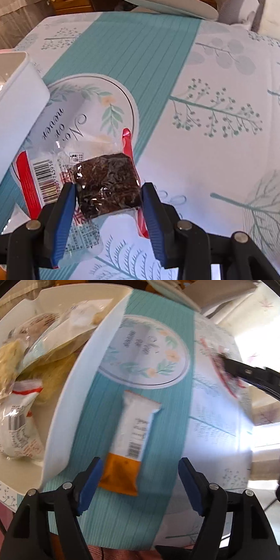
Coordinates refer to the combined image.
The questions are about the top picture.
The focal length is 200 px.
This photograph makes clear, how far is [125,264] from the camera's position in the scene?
169mm

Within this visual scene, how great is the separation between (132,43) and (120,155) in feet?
0.847

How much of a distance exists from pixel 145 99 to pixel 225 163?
0.128 metres

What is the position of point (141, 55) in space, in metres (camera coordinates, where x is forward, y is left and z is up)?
(0.295, -0.006, 0.135)

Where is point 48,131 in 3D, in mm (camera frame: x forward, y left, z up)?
(256, 129, 12)

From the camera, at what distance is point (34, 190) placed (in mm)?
119

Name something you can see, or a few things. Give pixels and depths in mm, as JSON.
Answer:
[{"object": "patterned tablecloth", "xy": [220, 114], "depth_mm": 229}]

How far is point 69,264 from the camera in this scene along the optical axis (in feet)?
0.568

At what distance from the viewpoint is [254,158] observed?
0.651 ft

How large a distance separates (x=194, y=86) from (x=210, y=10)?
207 mm

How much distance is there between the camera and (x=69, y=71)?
0.307 metres

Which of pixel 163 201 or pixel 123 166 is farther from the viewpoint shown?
pixel 163 201

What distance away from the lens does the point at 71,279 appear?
0.541 feet

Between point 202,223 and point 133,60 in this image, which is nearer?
point 202,223

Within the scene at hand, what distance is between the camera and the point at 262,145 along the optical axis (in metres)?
0.203

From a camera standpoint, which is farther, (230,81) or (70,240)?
(230,81)

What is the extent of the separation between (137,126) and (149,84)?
0.225 feet

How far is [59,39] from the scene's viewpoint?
0.367m
